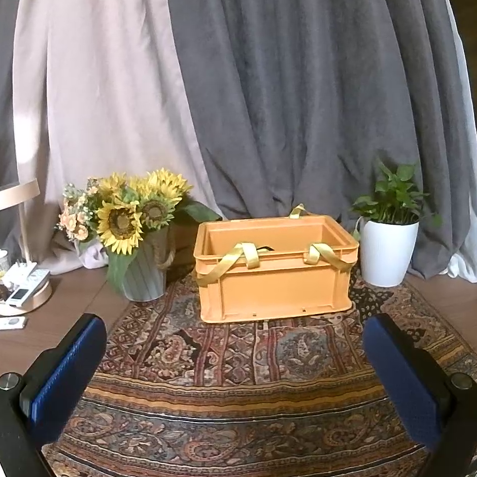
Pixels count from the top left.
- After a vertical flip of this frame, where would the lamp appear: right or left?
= left
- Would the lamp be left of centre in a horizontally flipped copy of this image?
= no
